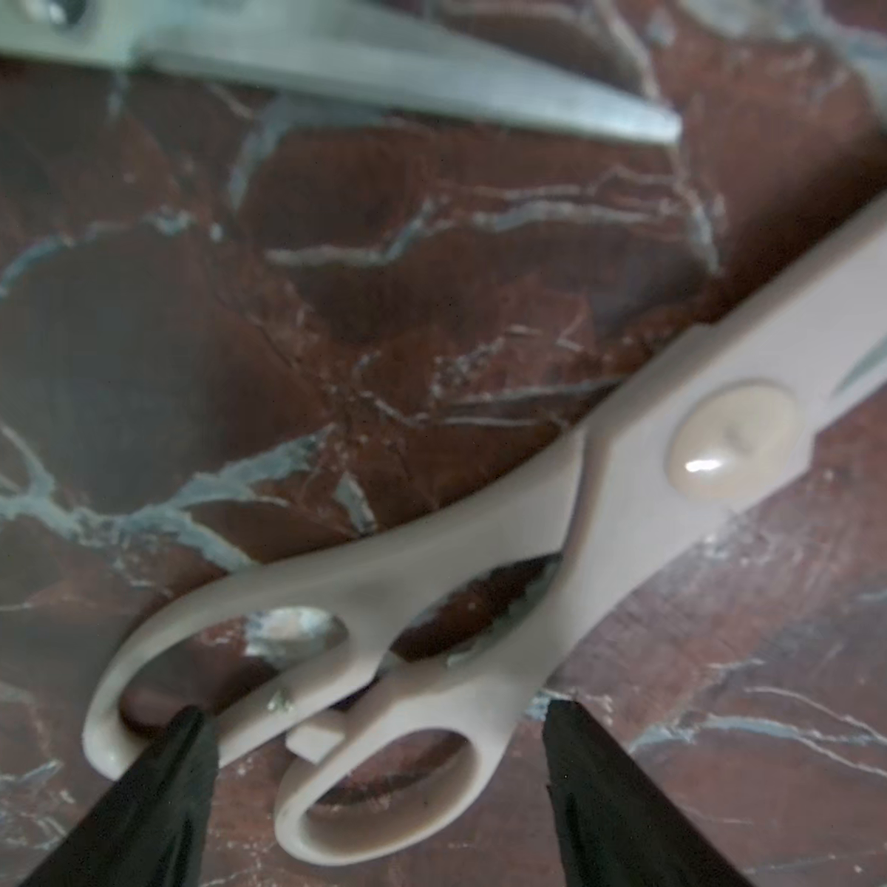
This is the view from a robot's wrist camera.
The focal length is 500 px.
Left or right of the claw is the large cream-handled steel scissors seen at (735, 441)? right
